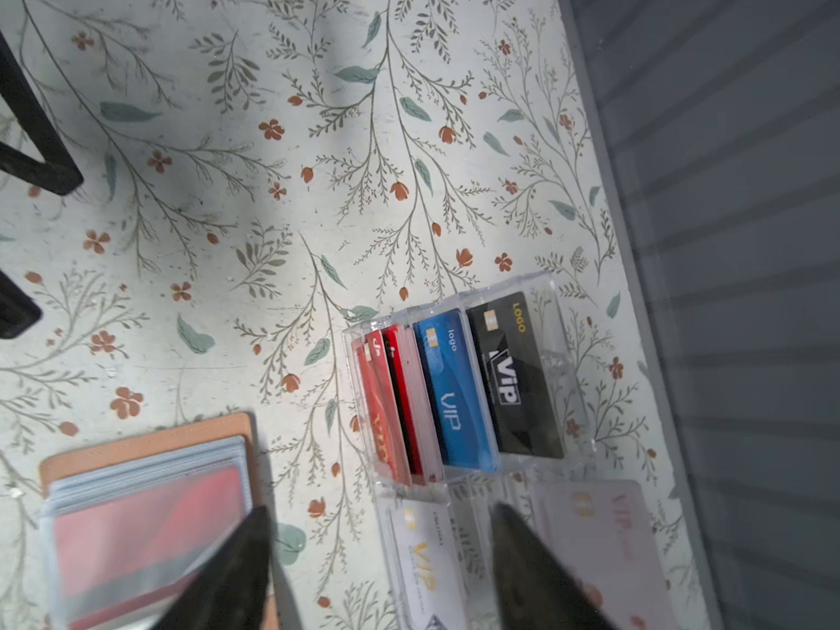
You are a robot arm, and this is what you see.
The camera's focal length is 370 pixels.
Right now, the black card seen at (x=500, y=321) is 0.147 metres from the gripper tips.
For the fingertips to be even with the blue card seen at (x=453, y=387), the arm must advance 0.116 metres.
The TCP must translate sideways to align with the blue card seen at (x=453, y=387), by 0.043 metres right.
